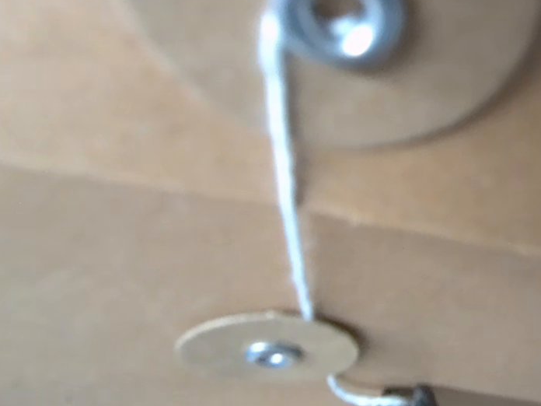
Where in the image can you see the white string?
(284, 150)

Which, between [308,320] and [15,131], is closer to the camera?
[15,131]

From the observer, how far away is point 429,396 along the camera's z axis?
9.0cm

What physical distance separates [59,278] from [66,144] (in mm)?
28

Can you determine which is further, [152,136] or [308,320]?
[308,320]

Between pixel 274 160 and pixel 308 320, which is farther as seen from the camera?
pixel 308 320

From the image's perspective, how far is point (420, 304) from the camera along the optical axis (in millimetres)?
81

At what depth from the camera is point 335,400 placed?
0.11 metres

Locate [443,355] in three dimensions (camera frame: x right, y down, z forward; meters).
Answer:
(0.030, 0.025, 0.090)

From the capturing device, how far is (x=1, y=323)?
0.317ft

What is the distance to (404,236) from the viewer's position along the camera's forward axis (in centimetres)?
7.0

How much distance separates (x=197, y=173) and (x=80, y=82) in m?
0.01

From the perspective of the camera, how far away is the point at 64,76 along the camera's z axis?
5.6cm

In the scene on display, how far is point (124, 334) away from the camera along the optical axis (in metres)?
0.10

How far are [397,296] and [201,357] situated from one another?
0.04 m

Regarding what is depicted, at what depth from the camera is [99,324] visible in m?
0.10

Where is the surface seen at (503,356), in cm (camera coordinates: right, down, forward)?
(4.1, 2.5, 8.8)

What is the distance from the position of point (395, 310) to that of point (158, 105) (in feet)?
0.15
